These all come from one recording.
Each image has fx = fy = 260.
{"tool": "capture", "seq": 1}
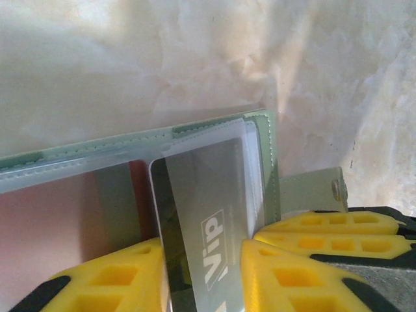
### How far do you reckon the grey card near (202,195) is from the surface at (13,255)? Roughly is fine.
63 mm

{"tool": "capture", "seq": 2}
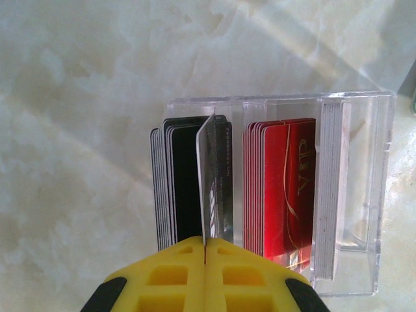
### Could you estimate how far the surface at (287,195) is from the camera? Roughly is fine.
124 mm

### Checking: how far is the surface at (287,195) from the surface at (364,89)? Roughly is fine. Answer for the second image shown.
89 mm

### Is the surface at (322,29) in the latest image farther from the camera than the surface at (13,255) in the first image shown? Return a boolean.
true

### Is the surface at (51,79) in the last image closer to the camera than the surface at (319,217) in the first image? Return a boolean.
false

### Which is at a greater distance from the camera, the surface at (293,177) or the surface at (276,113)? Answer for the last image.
the surface at (276,113)

